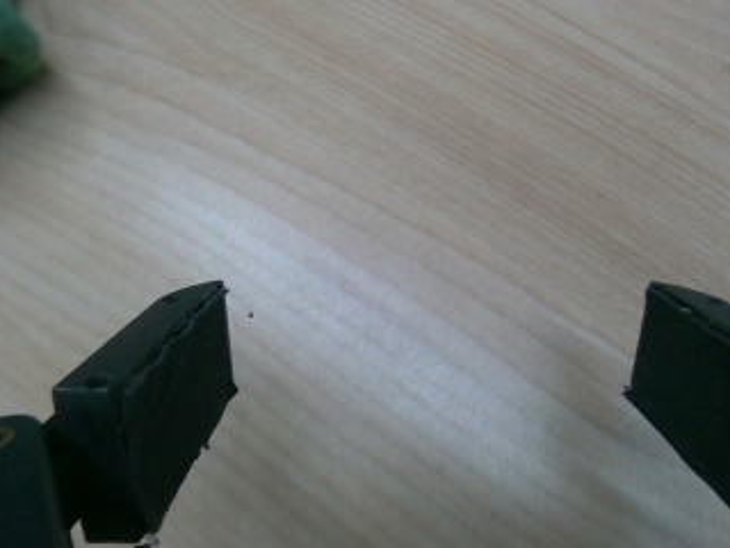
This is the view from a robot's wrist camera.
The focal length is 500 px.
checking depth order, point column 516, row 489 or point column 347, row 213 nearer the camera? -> point column 516, row 489
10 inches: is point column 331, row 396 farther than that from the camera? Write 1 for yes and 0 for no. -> 0
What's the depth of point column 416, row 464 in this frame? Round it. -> 4 inches
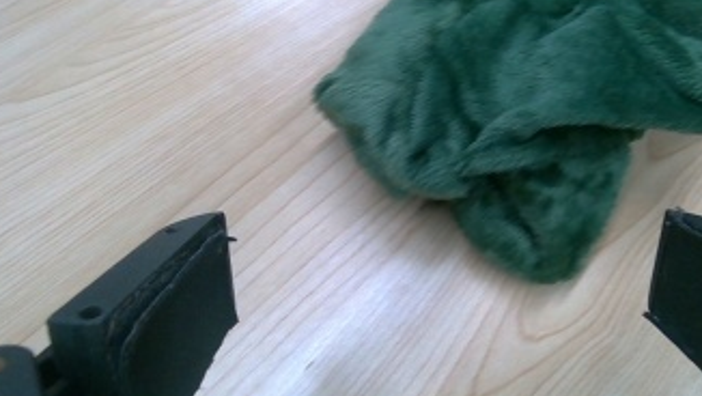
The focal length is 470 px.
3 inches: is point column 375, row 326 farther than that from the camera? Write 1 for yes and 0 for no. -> 1
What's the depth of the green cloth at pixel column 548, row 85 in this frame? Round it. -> 6 inches
